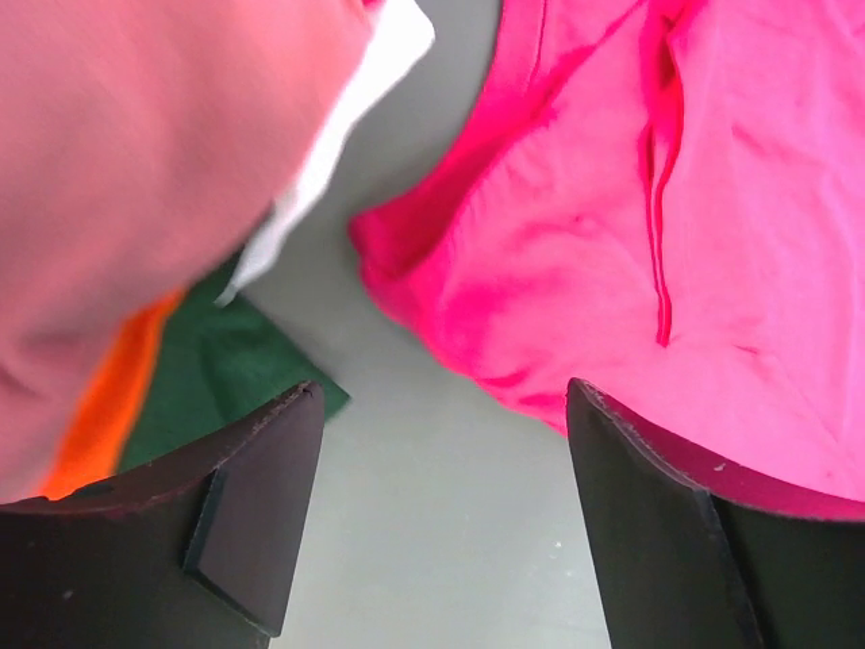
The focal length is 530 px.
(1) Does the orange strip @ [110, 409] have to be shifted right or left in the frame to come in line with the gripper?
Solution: Right.
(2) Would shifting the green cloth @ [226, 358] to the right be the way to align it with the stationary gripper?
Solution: Yes.
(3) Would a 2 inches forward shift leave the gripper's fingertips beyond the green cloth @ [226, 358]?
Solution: Yes.
